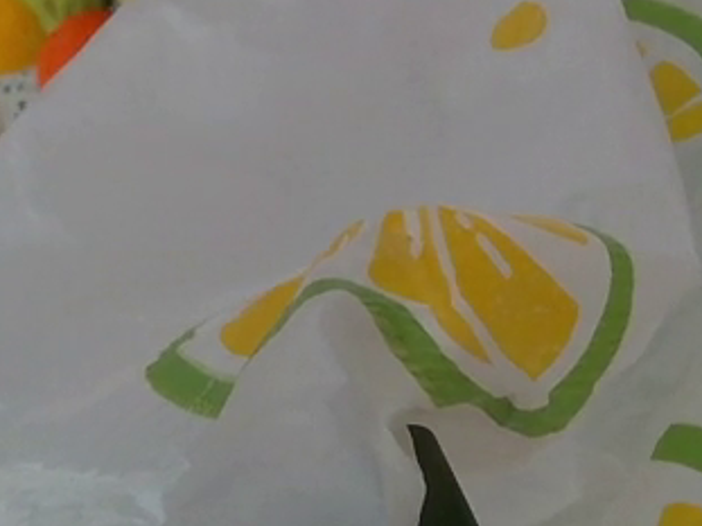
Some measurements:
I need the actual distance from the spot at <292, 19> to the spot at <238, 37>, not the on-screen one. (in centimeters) The distance is about 1.5 cm.
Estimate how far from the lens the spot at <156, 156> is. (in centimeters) I'd say 23.2 cm.
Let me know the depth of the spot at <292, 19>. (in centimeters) Looks like 23.0 cm.
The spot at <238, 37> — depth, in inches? Somewhere near 9.2 in.
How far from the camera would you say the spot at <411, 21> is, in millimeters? It's about 218 mm away.
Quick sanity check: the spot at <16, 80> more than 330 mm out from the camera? Yes.
